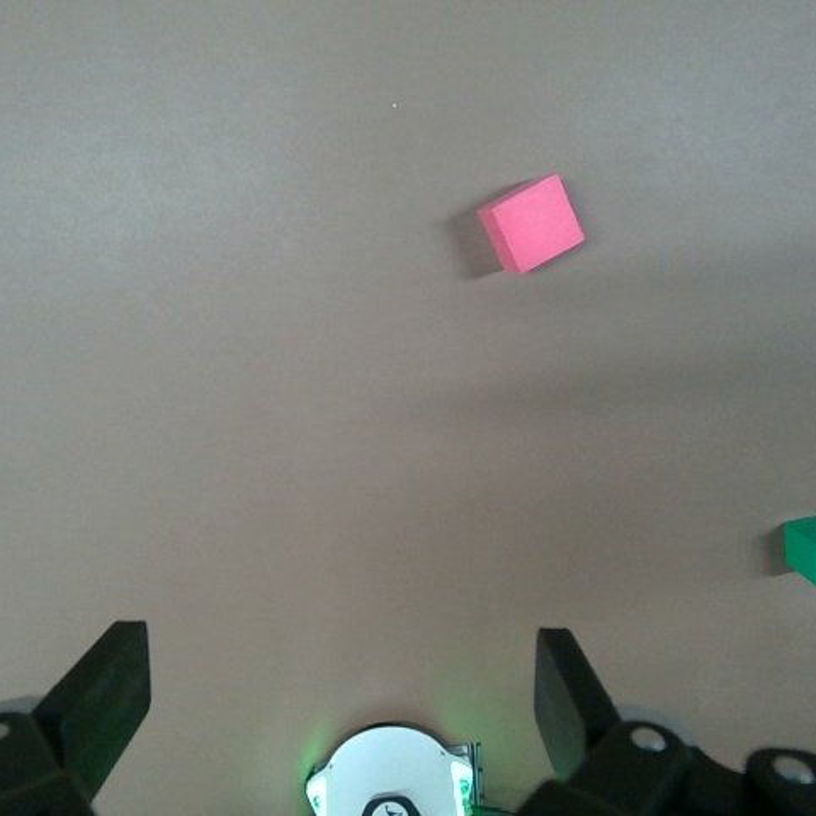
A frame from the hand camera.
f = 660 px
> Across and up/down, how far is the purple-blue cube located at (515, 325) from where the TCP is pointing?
no purple-blue cube visible
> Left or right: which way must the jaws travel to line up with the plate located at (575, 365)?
not in this picture
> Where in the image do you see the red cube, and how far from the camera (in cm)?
(532, 221), 53.4 centimetres
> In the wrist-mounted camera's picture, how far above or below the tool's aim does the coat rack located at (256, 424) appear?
no coat rack in view
